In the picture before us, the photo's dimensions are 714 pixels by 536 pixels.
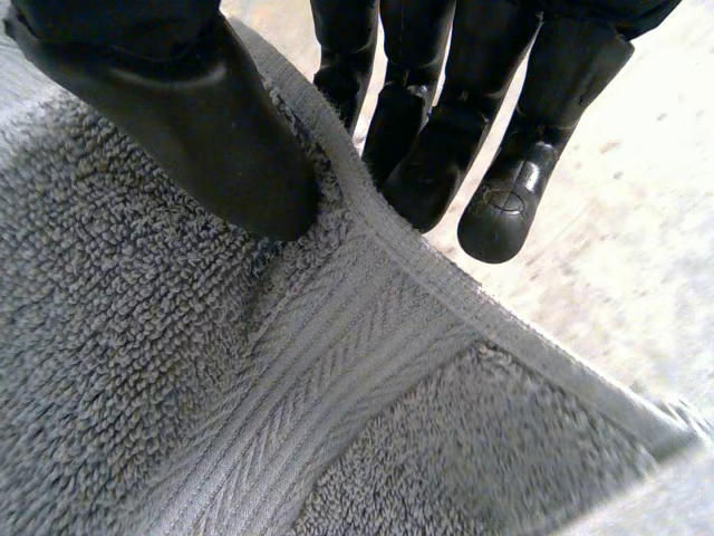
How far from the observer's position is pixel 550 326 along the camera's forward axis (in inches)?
21.99

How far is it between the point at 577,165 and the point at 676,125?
0.528 feet

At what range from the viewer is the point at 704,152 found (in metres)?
0.614

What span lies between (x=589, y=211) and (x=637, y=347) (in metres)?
0.187

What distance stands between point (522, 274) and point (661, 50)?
0.421 m

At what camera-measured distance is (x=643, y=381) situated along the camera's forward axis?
540 millimetres

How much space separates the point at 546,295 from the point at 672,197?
9.17 inches

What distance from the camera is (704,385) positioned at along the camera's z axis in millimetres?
537

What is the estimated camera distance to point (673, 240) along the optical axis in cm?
58.5

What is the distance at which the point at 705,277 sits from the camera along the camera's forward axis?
0.571 metres

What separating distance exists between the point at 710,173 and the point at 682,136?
64 millimetres

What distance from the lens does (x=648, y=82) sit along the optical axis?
25.37 inches

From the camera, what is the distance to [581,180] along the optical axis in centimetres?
61.0

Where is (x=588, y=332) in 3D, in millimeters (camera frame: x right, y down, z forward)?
(300, 86, 556)

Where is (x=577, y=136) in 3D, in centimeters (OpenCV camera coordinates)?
(32.2, -18.3, 62.6)

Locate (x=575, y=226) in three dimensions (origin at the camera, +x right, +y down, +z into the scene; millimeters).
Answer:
(301, -52, 593)

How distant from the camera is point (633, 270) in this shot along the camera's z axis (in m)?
0.576

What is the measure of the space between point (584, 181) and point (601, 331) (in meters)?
0.208
